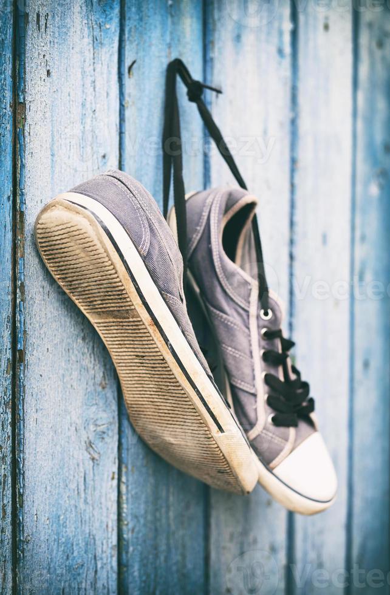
Operator: Longest visible extent of the rubber sole at pixel (x=264, y=471) (centimetres)? Just the number.
Robot: 25.6
Operator: The gray canvas sneaker at pixel (x=256, y=350): how long (centimetres)? Just the number.
Robot: 26.5
Operator: What distance is there between the rubber sole at pixel (x=264, y=471) and the pair of sneakers at pixel (x=164, y=340) (centimetres)? Just the number.
Robot: 15.0
Operator: What's the spatial distance between the black shoelace at pixel (x=171, y=143) and the white rubber toe cap at pixel (x=310, y=470) (centimetres)? Just the number.
Robot: 28.2
